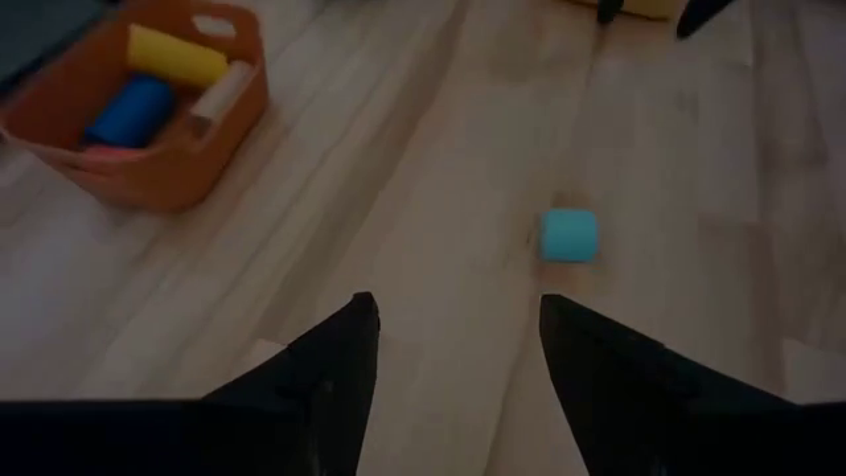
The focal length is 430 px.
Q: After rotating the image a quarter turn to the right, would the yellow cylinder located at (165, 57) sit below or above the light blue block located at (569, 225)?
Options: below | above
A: above
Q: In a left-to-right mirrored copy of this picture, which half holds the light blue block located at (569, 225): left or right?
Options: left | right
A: left
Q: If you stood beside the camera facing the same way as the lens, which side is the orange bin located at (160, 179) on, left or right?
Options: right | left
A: left
